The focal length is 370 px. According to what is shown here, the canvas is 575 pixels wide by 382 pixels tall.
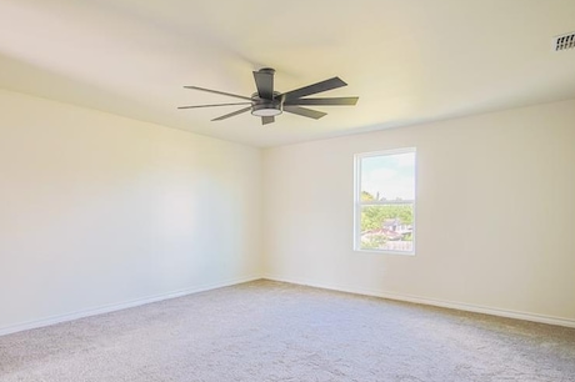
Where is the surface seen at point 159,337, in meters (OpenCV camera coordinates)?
(-1.28, 1.46, 3.42)

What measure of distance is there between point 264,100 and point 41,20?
5.55ft

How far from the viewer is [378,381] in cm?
270

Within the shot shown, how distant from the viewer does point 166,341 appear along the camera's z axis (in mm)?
3331

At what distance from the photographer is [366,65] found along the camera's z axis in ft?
10.6

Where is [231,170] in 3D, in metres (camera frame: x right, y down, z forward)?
(-0.98, -0.34, 6.26)

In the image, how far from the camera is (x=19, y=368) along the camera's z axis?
260cm

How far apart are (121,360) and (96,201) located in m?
2.14

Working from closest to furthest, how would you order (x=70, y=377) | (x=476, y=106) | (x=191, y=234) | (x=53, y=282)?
(x=70, y=377)
(x=53, y=282)
(x=476, y=106)
(x=191, y=234)

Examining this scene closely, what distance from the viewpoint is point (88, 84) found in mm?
3417

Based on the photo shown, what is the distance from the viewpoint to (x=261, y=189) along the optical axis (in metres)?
6.88

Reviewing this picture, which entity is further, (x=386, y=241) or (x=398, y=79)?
(x=386, y=241)

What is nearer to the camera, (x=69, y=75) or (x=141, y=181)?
(x=69, y=75)

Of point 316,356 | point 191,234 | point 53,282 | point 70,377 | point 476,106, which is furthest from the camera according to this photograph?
point 191,234

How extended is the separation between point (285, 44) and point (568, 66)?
247 cm

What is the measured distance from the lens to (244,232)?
646 centimetres

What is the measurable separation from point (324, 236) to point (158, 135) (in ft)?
10.1

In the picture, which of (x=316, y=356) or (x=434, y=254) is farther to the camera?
(x=434, y=254)

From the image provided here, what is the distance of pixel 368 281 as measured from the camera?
562cm

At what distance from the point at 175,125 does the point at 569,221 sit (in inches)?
191

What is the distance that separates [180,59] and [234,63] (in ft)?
1.42

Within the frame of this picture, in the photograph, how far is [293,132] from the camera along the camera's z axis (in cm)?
568

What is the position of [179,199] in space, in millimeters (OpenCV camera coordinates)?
(-1622, 127, 5305)
